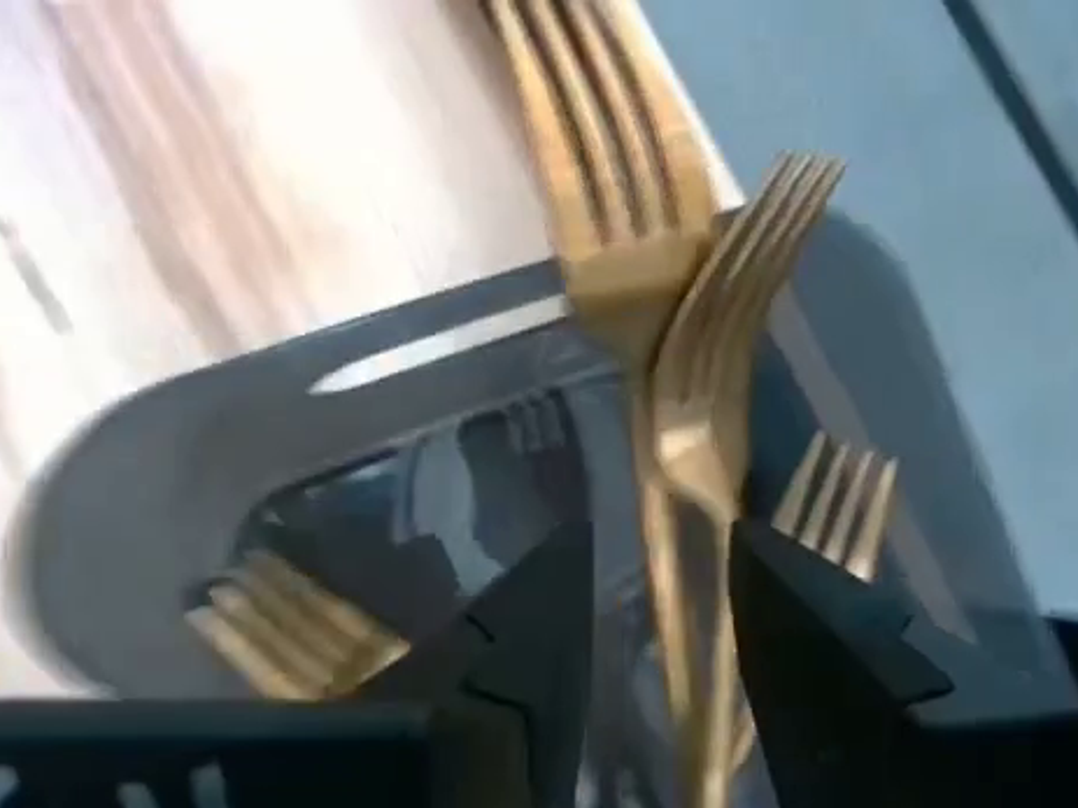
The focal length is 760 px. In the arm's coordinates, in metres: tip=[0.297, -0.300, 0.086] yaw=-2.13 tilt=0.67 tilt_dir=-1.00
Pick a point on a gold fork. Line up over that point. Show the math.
Gold fork: pixel (296, 639)
Going straight down, the gripper lands at: (533, 571)
Offset right in the image ≈ -0.053 m
Offset up in the image ≈ -0.015 m
Image right, in the arm's axes = (cos(yaw), sin(yaw)) = (cos(-2.13), sin(-2.13)) = (-0.531, -0.848)
Image up, in the arm's axes = (-sin(yaw), cos(yaw)) = (0.848, -0.531)
Move = offset right × image right + offset up × image up = -0.053 × (-0.531, -0.848) + (-0.015) × (0.848, -0.531) = (0.015, 0.053) m
Goal = tip + move = (0.297, -0.300) + (0.015, 0.053) = (0.312, -0.247) m
Length of the move = √(0.015² + 0.053²) = 0.055 m
Lined up before the move (within 0.02 m)? 0.055 ≥ 0.02, so no
